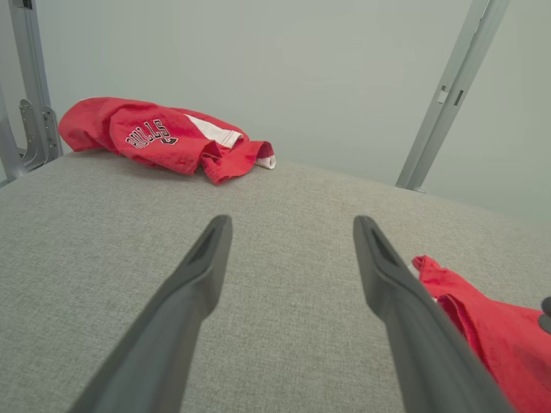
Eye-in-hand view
In camera coordinates, the garment located at x=179, y=140 has a depth of 36.5 centimetres.
The estimated length of the garment located at x=179, y=140 is 28.1 centimetres.
